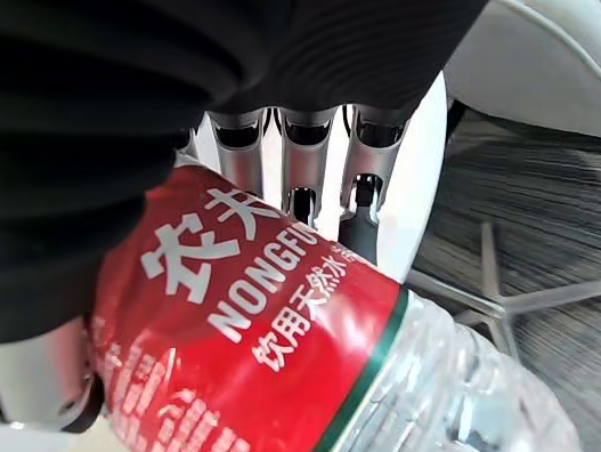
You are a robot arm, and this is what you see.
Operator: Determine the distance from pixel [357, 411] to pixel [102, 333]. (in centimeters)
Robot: 5.5
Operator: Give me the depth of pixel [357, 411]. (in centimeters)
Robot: 6.8
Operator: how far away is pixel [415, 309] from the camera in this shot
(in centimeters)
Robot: 8.1
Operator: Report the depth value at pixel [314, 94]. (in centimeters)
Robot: 7.8
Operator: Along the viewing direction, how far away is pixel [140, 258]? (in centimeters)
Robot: 7.5
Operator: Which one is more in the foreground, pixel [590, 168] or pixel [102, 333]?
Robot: pixel [102, 333]
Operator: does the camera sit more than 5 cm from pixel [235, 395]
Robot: Yes.
